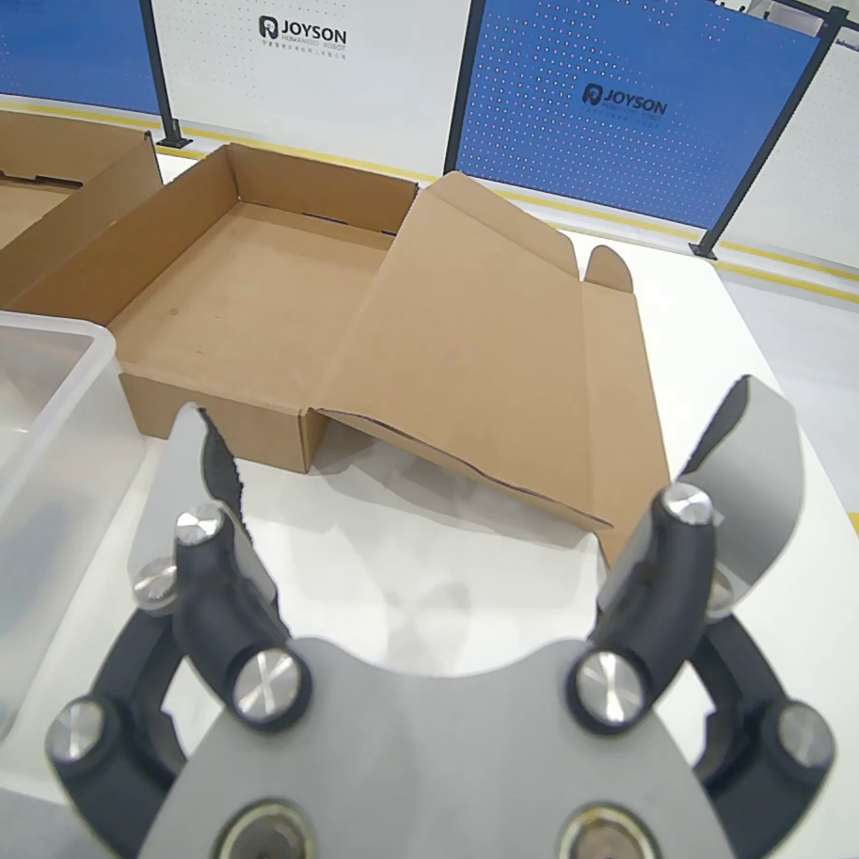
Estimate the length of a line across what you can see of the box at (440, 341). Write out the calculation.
Actual size ≈ 48.2 cm
Opposite edges: (88, 245), (653, 399)
Size in pixels = sqrt((653 - 88)^2 + (399 - 245)^2) = 586 px
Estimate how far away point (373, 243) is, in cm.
49.6
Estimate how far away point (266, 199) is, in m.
0.505
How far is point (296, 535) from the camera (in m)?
0.276
